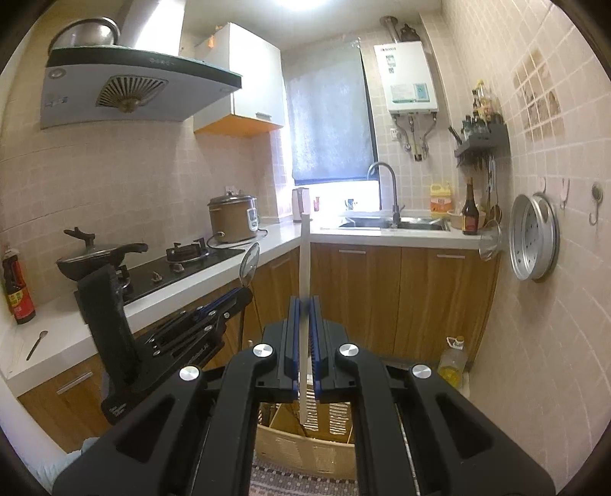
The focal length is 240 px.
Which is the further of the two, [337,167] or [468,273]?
[337,167]

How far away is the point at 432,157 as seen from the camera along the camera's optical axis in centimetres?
132.6

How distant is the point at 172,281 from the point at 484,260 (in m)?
1.294

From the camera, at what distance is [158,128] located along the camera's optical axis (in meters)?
1.004

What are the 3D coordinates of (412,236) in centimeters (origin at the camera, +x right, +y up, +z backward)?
(49.9, 5.6, -101.2)

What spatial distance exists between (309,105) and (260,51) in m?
0.613

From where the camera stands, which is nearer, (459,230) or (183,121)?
(459,230)

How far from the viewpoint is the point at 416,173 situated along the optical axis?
141.9 centimetres

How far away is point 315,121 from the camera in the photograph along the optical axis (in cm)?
163.9

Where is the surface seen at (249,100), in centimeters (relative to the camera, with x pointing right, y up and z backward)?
(-32.1, 86.2, -115.1)

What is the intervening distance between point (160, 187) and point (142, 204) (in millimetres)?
144

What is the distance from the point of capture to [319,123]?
5.343ft

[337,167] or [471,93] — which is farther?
[337,167]

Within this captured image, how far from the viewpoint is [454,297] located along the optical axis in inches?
38.73

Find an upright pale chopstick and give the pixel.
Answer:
[304, 275]

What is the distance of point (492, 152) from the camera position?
68.7 centimetres

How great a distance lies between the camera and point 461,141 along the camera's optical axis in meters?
0.968

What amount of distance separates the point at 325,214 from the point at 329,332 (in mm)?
1731
